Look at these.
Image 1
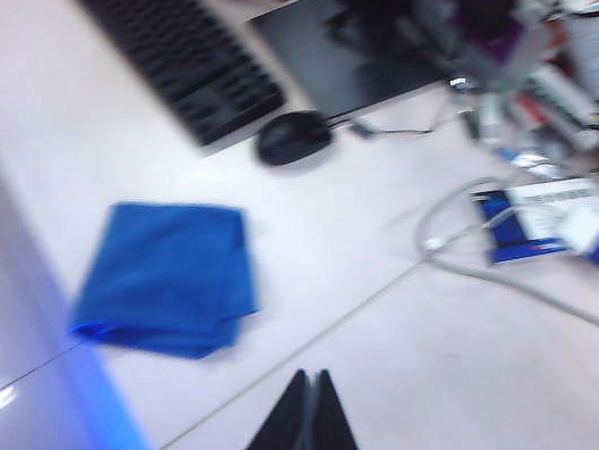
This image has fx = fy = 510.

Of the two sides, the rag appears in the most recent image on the left.
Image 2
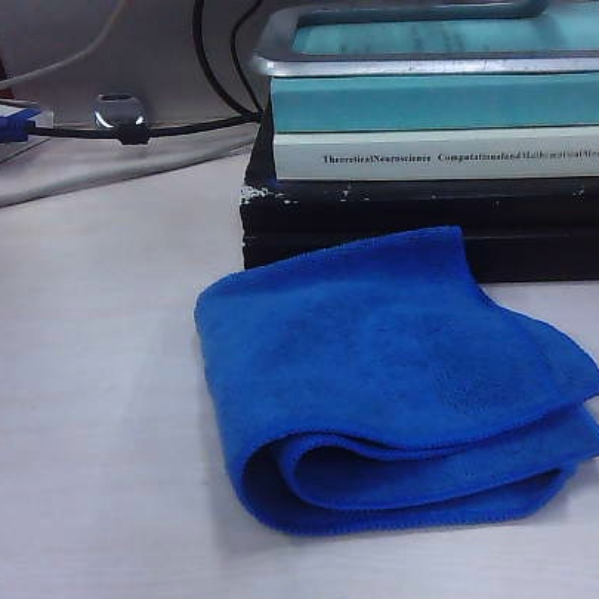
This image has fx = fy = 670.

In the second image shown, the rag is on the right.
